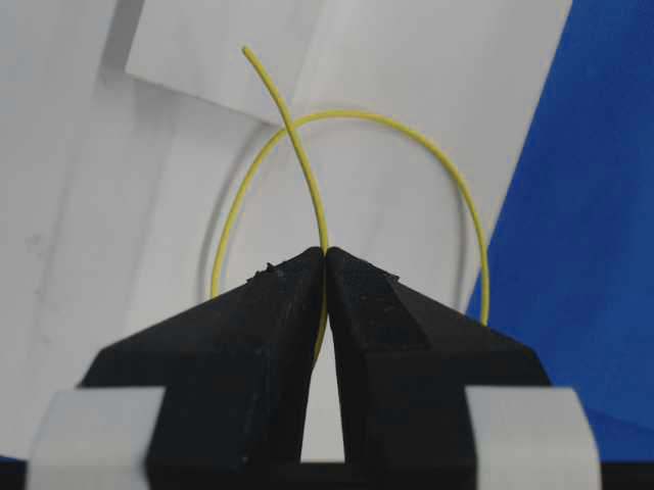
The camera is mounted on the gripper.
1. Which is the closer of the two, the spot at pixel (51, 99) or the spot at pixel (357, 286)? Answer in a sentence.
It looks like the spot at pixel (357, 286) is nearer.
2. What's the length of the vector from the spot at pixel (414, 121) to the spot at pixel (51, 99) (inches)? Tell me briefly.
Straight line: 5.3 in.
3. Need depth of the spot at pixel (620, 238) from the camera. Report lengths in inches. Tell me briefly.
About 10.8 in.
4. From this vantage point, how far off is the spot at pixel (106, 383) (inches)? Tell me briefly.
Maybe 2.8 in.
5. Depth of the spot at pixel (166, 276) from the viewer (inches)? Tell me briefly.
Looks like 9.8 in.
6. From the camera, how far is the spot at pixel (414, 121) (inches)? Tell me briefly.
Somewhere near 9.9 in.
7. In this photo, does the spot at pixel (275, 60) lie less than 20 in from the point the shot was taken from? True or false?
true
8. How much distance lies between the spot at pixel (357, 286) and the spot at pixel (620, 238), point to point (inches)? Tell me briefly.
Best guess: 7.7 in.
